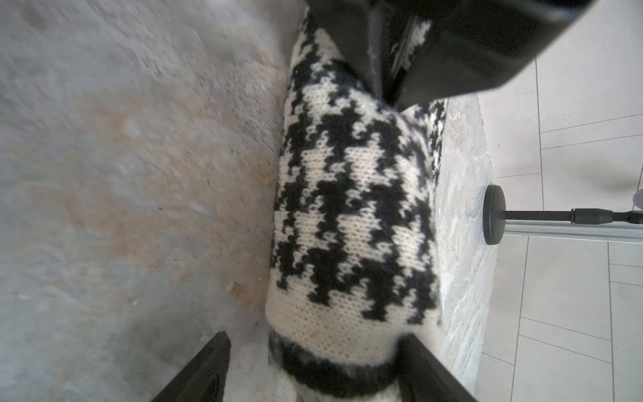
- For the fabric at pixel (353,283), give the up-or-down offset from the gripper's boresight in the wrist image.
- Up 3.1 cm.
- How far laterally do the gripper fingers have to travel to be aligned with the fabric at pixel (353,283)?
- Right 1.4 cm.
